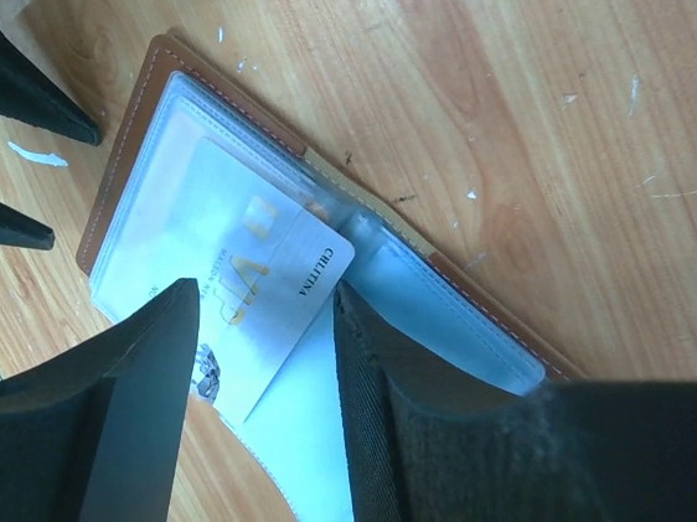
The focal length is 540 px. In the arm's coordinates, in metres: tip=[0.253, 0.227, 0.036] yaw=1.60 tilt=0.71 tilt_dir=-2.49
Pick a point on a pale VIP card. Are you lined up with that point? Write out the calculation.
Pale VIP card: pixel (267, 258)
Where the gripper would land, going straight down: (271, 284)
Gap right in the picture: about -0.002 m
Gap up in the picture: about 0.008 m
Picture right, in the arm's axes = (cos(yaw), sin(yaw)) = (cos(1.60), sin(1.60)) = (-0.029, 1.000)
Picture up, in the arm's axes = (-sin(yaw), cos(yaw)) = (-1.000, -0.029)
Move = gap right * picture right + gap up * picture up = -0.002 * (-0.029, 1.000) + 0.008 * (-1.000, -0.029) = (-0.008, -0.002) m
Target = tip + move = (0.253, 0.227) + (-0.008, -0.002) = (0.245, 0.225) m
Distance to move = sqrt((-0.008)^2 + (-0.002)^2) = 0.008 m
Lined up (within 0.02 m)? 0.008 < 0.02, so yes
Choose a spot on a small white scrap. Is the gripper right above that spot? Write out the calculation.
Small white scrap: pixel (48, 159)
Where the gripper would land, going straight down: (271, 284)
Gap right in the picture: about -0.106 m
Gap up in the picture: about 0.024 m
Picture right, in the arm's axes = (cos(yaw), sin(yaw)) = (cos(1.60), sin(1.60)) = (-0.029, 1.000)
Picture up, in the arm's axes = (-sin(yaw), cos(yaw)) = (-1.000, -0.029)
Move = gap right * picture right + gap up * picture up = -0.106 * (-0.029, 1.000) + 0.024 * (-1.000, -0.029) = (-0.021, -0.107) m
Target = tip + move = (0.253, 0.227) + (-0.021, -0.107) = (0.232, 0.120) m
Distance to move = sqrt((-0.021)^2 + (-0.107)^2) = 0.109 m
Lined up (within 0.02 m)? 0.109 >= 0.02, so no
